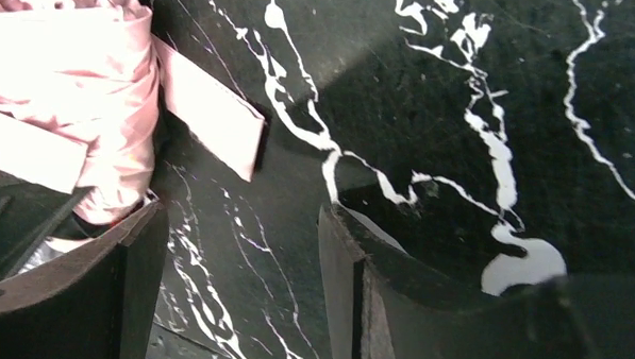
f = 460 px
Please give distance of the point at <188, 303> from the point at <77, 82>.
Options: 5 cm | 9 cm | 17 cm
17 cm
How much further from the camera does the point at <301, 226> appear to be than the point at <619, 153>?
Options: 2 cm | 4 cm | 7 cm
7 cm
What's the distance between the point at <561, 119> and the point at <454, 239>?
Options: 15 cm | 2 cm | 8 cm | 4 cm
4 cm
What distance separates the point at <561, 119> from the camera?
Options: 10 cm | 5 cm
10 cm
How far into the scene is the point at <77, 82>, counting from the camera?
Options: 6 cm | 9 cm | 14 cm | 22 cm
14 cm
Tell me the distance from the viewpoint to the point at <611, 49>.
Options: 9 cm | 2 cm | 5 cm | 3 cm
9 cm
which one is more distant the point at <188, 303> or the point at <454, 239>
Options: the point at <454, 239> | the point at <188, 303>
the point at <188, 303>
